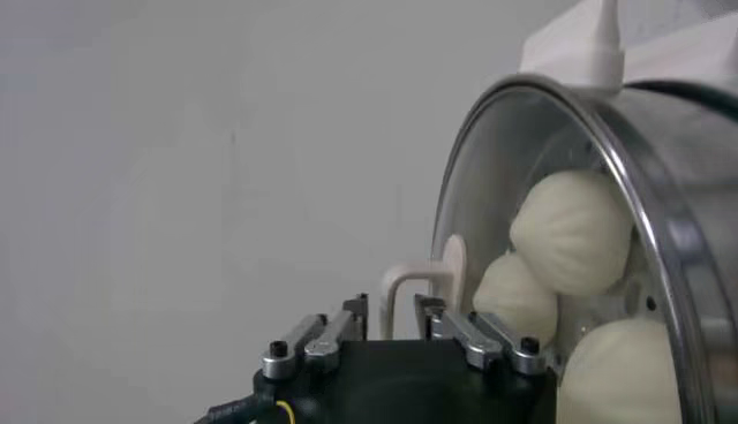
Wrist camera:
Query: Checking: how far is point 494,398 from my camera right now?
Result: roughly 5.1 in
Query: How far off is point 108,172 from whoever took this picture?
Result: roughly 19.1 in
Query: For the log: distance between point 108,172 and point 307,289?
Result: roughly 11.8 in
